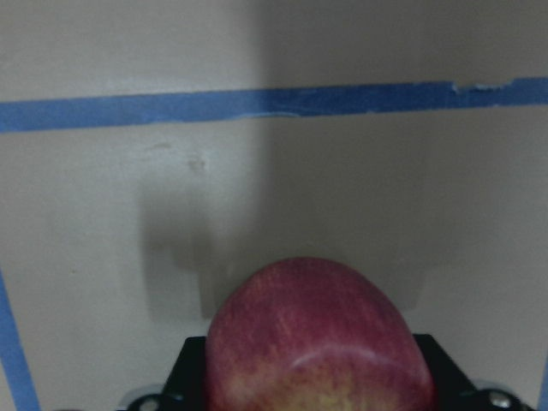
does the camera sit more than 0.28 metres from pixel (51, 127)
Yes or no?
no
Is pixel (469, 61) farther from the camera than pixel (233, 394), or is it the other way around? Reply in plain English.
Pixel (469, 61) is farther.
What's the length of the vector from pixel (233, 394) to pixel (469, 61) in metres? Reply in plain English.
It comes to 0.138 metres.
